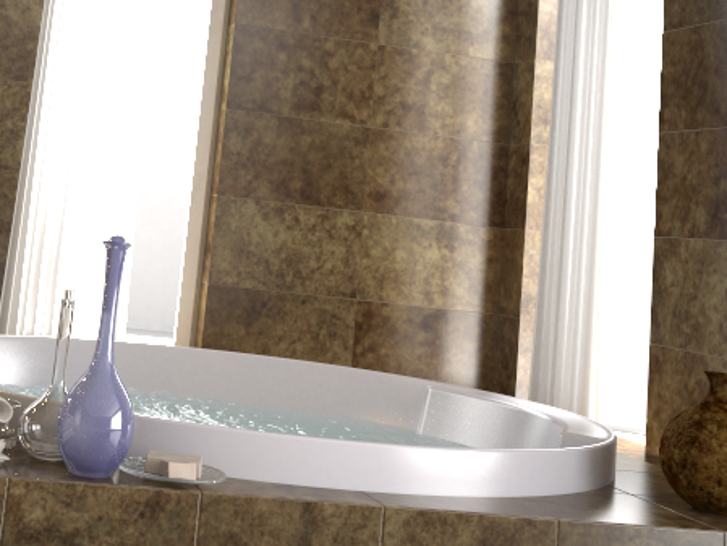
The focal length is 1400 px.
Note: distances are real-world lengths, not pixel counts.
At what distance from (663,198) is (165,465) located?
2.92 metres

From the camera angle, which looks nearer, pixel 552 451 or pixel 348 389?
pixel 552 451

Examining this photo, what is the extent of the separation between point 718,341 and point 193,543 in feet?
8.52

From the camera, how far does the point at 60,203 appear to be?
5.59 metres

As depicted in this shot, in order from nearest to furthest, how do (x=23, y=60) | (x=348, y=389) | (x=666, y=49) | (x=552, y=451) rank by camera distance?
(x=552, y=451)
(x=348, y=389)
(x=666, y=49)
(x=23, y=60)

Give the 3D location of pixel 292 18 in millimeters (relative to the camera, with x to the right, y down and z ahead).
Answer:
(-288, -1054, 5876)

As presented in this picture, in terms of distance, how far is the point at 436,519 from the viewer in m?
2.69

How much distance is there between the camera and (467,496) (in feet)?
9.45

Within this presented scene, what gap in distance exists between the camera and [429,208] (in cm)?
611

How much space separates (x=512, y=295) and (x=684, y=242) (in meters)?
1.30

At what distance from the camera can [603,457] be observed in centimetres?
325

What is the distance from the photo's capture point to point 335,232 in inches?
235

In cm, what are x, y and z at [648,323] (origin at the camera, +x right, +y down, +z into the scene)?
(113, 17, 599)

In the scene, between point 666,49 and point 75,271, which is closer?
point 666,49

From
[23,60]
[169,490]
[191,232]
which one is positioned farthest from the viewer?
[191,232]

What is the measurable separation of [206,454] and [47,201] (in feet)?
9.89

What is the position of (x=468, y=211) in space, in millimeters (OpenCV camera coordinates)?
(446, -268, 6169)

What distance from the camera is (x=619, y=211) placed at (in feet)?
19.7

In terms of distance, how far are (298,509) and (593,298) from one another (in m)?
2.95

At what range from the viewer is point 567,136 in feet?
18.5

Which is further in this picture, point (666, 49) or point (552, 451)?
point (666, 49)

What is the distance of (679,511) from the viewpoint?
3057 millimetres

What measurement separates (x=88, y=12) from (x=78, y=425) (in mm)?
3364
